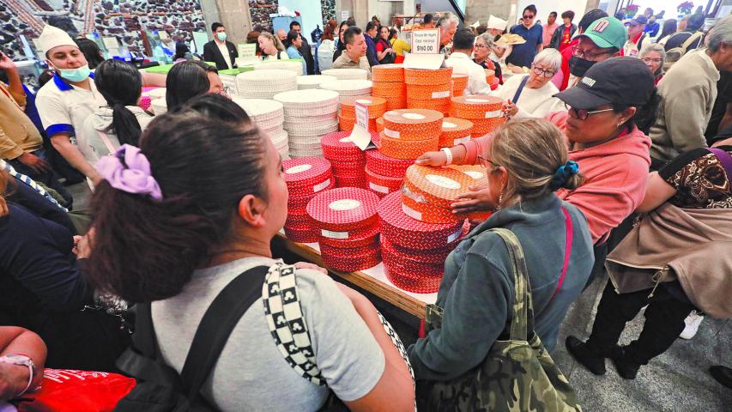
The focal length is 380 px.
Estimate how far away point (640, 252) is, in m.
1.292
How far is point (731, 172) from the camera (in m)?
1.065
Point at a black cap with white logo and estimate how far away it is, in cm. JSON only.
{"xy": [612, 85], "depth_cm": 105.0}
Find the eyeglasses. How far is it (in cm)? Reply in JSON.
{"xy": [583, 112], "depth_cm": 110.7}
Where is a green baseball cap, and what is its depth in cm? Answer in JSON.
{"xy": [607, 33], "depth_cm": 177.0}
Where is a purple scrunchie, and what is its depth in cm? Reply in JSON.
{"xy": [130, 172], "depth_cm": 52.9}
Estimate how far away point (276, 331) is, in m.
0.583
